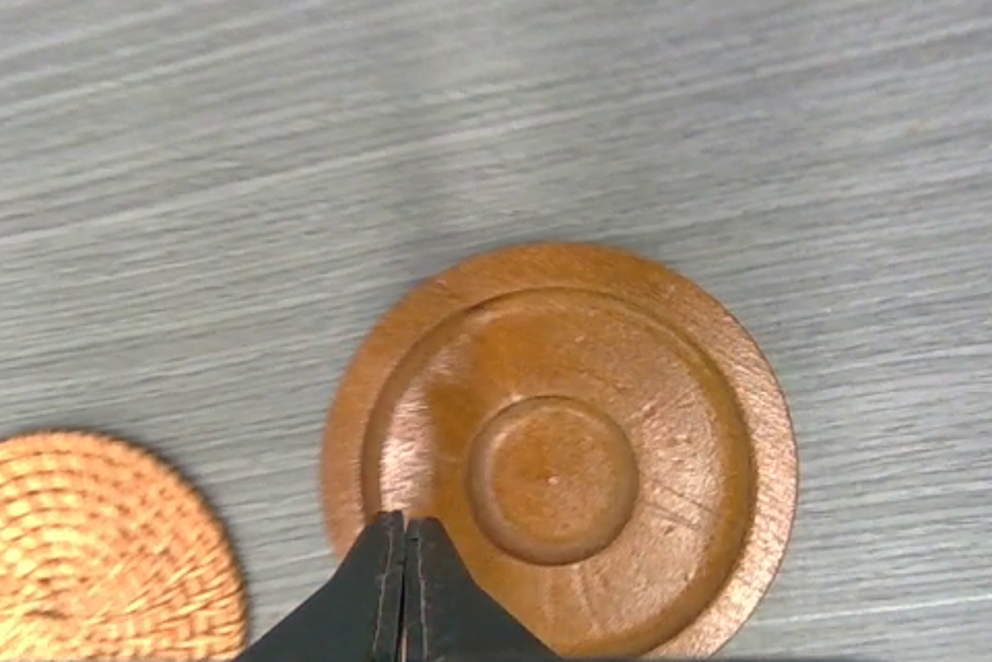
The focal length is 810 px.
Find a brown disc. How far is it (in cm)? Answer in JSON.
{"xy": [557, 399], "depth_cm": 18.9}
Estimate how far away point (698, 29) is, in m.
0.18
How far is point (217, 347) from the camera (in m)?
0.21
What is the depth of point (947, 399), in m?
0.18
